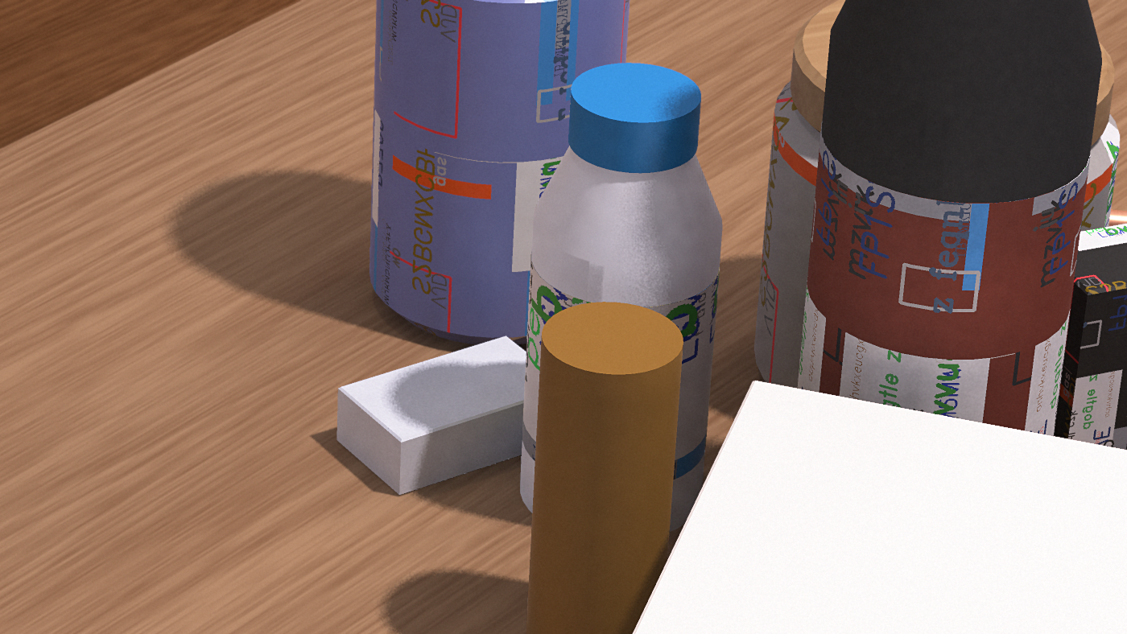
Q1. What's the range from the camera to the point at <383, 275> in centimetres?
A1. 100.4 centimetres

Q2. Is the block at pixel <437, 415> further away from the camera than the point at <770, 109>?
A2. No

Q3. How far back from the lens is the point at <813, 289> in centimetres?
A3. 87.7 centimetres

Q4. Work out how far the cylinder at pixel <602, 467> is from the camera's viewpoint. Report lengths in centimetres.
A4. 85.2 centimetres

